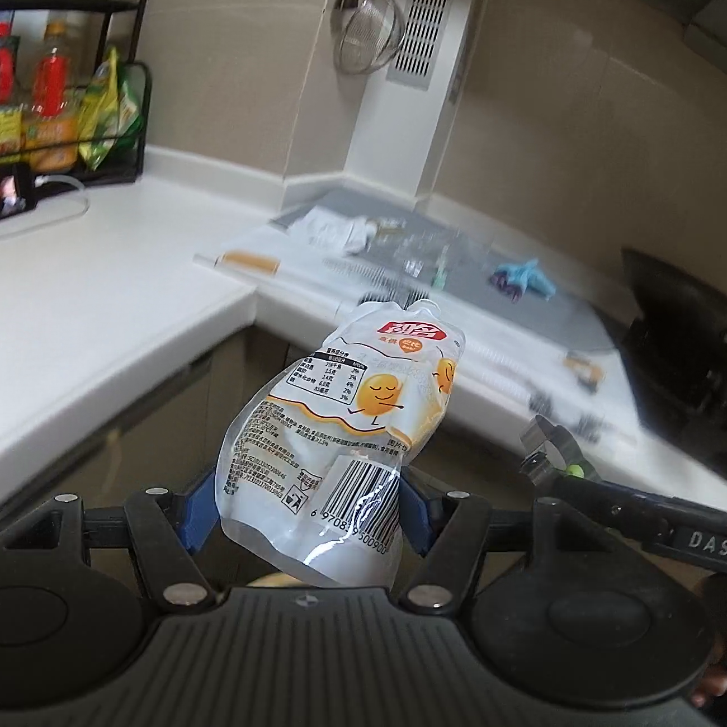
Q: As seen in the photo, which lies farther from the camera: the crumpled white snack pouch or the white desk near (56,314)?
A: the white desk
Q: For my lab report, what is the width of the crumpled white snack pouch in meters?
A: 0.067 m
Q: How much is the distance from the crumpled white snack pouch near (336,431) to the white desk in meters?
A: 0.270 m
